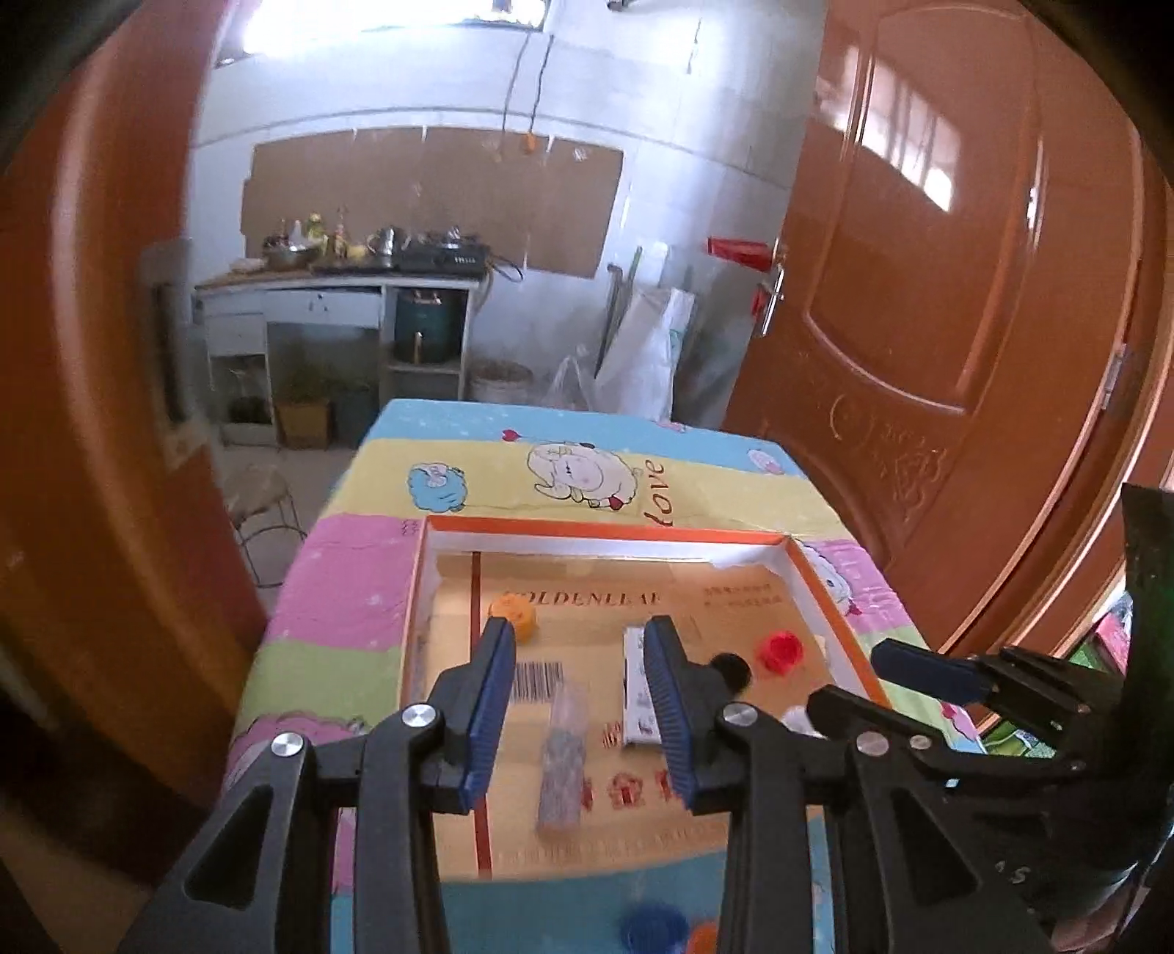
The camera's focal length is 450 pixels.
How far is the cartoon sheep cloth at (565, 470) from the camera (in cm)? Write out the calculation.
Physical span ≈ 10.8 cm
Edge pixels: (527, 462), (636, 486)
Span in the image = √((636 − 527)² + (486 − 462)²) = 112 px
Depth = focal length × physical span / span in the image = 450 × 10.8 / 112 = 43.4 cm
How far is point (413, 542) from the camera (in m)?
0.32
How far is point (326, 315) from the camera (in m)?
1.32
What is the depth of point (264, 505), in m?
1.00
